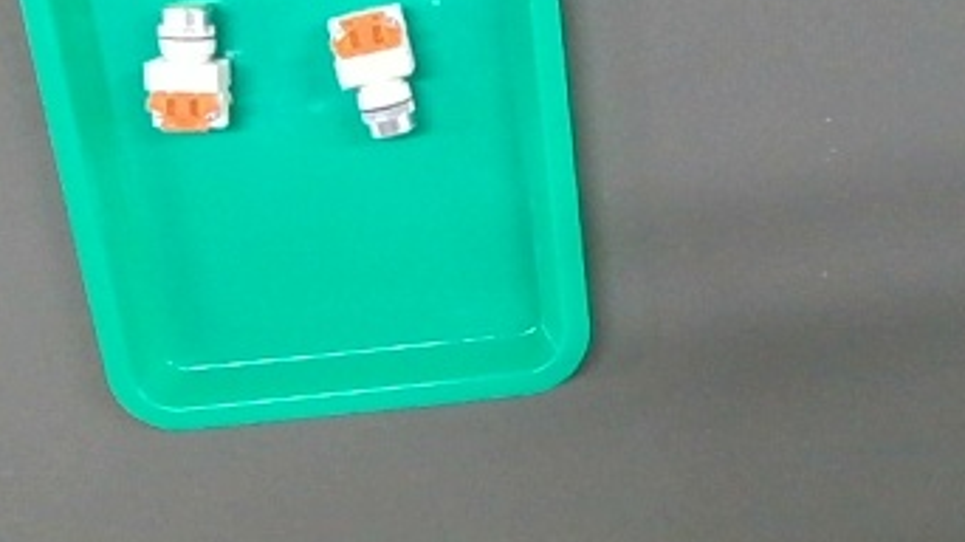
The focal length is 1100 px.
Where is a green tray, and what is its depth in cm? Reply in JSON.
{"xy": [283, 266], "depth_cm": 60.4}
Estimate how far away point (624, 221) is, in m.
0.60
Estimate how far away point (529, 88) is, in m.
0.56
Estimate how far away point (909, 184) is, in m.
0.59
